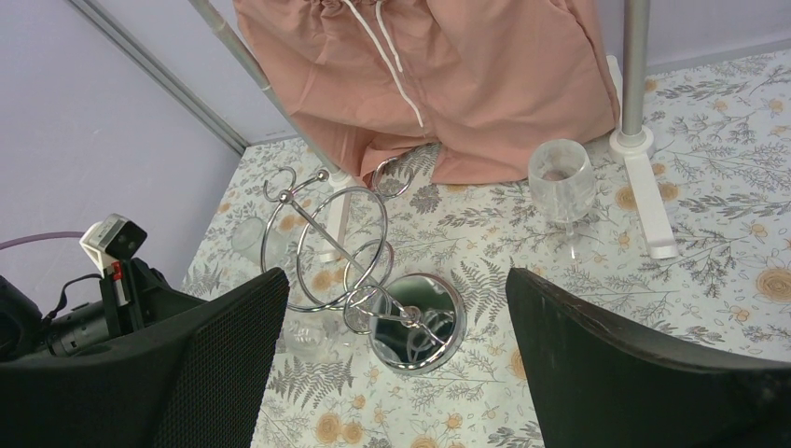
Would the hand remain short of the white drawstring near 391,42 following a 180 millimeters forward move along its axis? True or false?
true
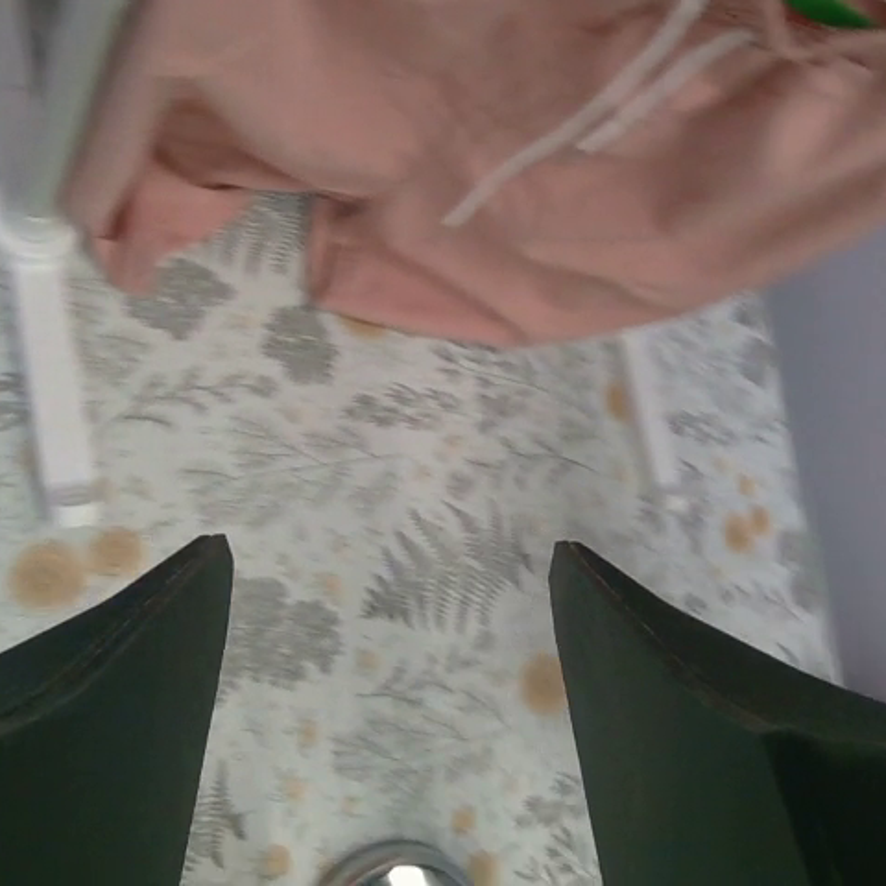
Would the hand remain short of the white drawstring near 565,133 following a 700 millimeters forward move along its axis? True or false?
false
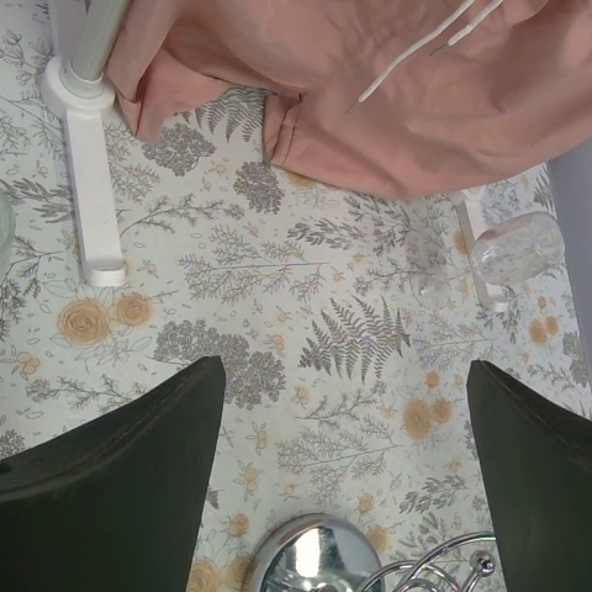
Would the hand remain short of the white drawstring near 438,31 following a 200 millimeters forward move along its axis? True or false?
true
